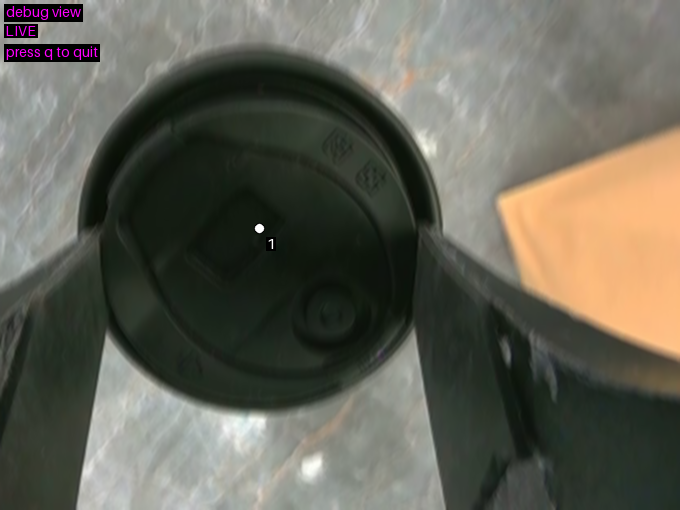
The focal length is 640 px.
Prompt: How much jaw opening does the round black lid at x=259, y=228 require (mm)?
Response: 77

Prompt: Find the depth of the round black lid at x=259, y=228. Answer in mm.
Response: 142

